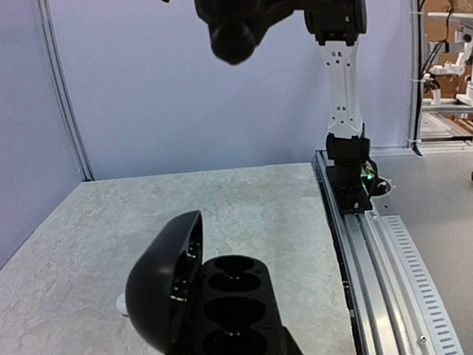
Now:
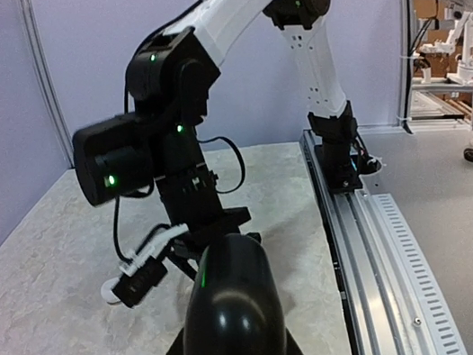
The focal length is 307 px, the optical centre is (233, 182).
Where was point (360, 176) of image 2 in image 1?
[370, 197]
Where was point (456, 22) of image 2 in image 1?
[465, 44]
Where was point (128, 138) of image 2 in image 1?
moved
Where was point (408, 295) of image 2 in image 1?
[415, 314]
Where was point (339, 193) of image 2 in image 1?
[349, 214]
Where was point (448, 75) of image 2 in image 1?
[457, 96]
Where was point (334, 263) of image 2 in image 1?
[344, 282]
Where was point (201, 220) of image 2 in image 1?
moved
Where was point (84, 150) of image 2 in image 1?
moved
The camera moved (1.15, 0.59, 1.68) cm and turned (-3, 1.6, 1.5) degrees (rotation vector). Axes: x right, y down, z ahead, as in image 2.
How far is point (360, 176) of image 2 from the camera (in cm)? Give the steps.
In image 1: (370, 197)
Lens distortion: too large to triangulate
Depth by eye ≈ 60.0 cm
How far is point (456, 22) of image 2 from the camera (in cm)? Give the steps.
In image 1: (465, 44)
Lens distortion: too large to triangulate
Depth by eye ≈ 65.0 cm
